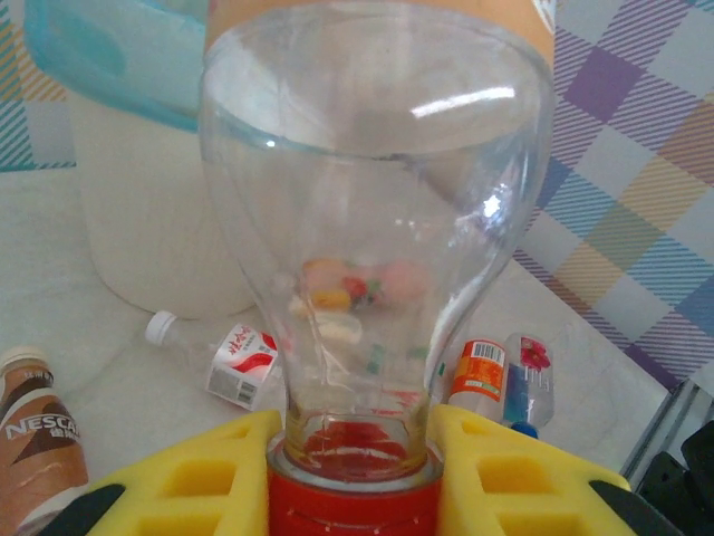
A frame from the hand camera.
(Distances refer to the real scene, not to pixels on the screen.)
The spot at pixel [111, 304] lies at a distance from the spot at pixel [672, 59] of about 81 cm.
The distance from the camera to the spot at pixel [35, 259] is 46 cm.
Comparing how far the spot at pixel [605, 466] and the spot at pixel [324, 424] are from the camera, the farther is the spot at pixel [605, 466].
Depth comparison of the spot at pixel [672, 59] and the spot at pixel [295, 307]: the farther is the spot at pixel [672, 59].
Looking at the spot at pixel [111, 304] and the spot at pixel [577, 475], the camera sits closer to the spot at pixel [577, 475].
